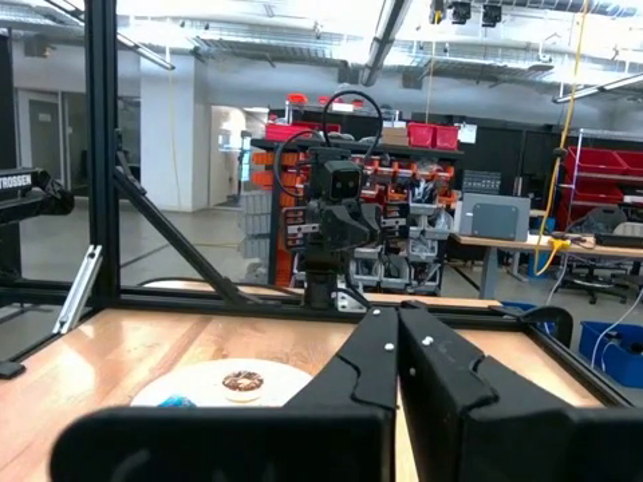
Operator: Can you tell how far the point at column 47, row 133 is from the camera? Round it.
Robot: about 463 cm
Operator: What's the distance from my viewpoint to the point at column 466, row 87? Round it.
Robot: about 464 cm
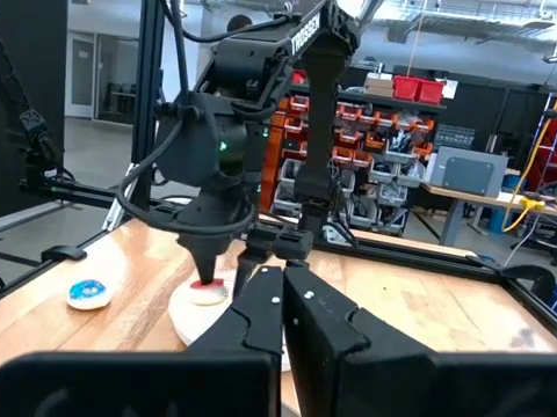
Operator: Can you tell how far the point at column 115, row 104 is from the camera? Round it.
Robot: about 433 cm
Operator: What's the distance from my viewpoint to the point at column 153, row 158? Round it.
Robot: about 30 cm
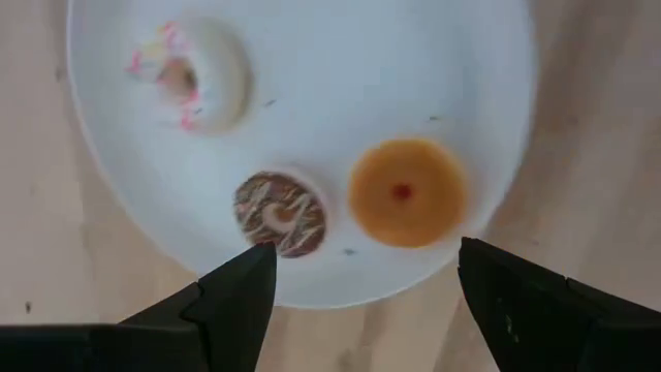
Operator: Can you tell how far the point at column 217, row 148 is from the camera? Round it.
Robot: about 17 cm
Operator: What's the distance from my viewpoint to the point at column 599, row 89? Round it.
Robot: about 13 cm
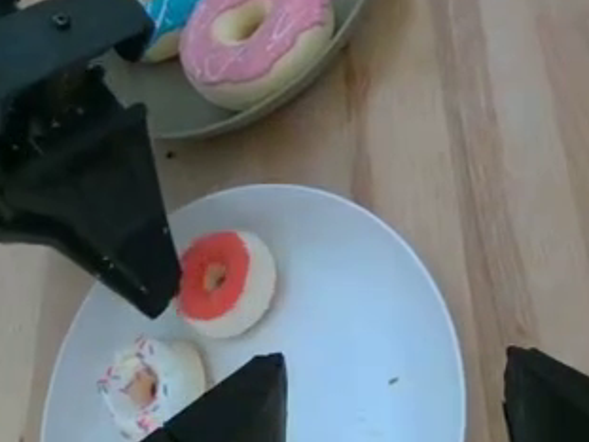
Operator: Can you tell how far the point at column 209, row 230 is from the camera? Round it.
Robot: about 30 cm
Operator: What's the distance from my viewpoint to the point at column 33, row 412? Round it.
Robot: about 32 cm
